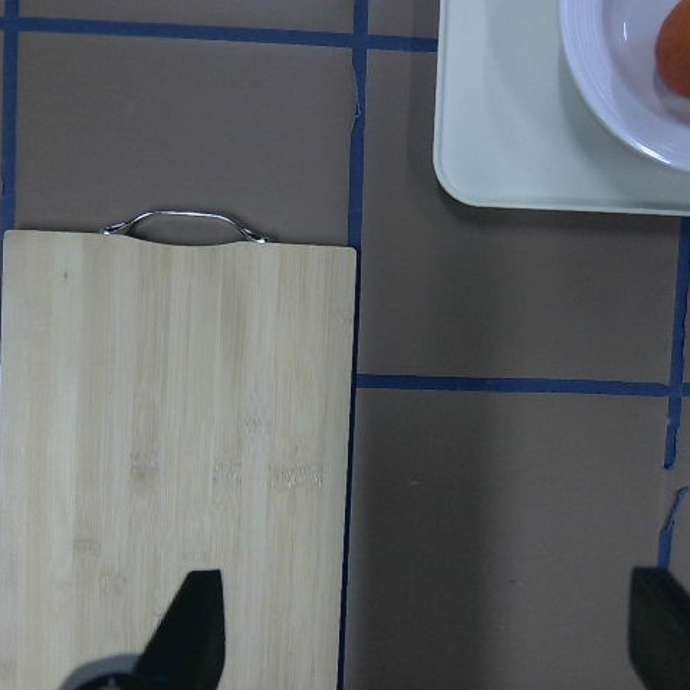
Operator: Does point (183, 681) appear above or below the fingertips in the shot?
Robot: below
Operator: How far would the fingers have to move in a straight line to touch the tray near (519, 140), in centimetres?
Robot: 38.3 cm
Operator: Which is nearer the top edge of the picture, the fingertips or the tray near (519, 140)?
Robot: the tray near (519, 140)
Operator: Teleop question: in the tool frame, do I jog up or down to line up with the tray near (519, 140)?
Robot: up
